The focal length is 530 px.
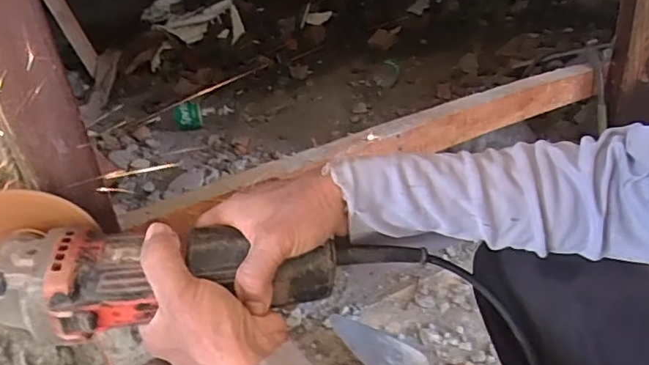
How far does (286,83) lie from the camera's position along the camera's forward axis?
6.186 feet

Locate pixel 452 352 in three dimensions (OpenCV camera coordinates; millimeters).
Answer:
(199, 262, 826)

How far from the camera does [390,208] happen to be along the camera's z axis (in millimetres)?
386

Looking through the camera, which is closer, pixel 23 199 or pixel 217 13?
pixel 23 199

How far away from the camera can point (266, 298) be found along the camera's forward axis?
0.36 metres

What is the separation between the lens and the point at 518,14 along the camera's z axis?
2.31 m

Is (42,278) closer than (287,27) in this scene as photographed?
Yes

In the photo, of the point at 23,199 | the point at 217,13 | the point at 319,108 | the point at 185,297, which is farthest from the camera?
the point at 217,13

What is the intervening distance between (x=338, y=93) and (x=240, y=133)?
0.40m

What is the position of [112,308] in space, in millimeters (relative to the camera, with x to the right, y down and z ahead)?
(-137, 82, 364)

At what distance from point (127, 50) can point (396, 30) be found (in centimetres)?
108.4

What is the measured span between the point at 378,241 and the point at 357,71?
1.63 m

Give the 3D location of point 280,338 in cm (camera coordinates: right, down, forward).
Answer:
(-2.8, 10.1, 35.8)

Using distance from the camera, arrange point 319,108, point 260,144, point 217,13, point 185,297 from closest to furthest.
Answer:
1. point 185,297
2. point 260,144
3. point 319,108
4. point 217,13

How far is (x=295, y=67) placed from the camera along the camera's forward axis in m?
1.95

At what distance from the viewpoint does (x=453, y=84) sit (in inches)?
66.41

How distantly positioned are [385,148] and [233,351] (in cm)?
44.0

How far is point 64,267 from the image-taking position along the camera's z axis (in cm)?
35.7

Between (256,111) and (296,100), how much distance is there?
0.15 m

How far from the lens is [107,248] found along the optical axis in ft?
1.22

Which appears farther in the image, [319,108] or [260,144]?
[319,108]

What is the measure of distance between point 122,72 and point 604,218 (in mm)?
1866

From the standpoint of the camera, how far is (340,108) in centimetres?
170.3
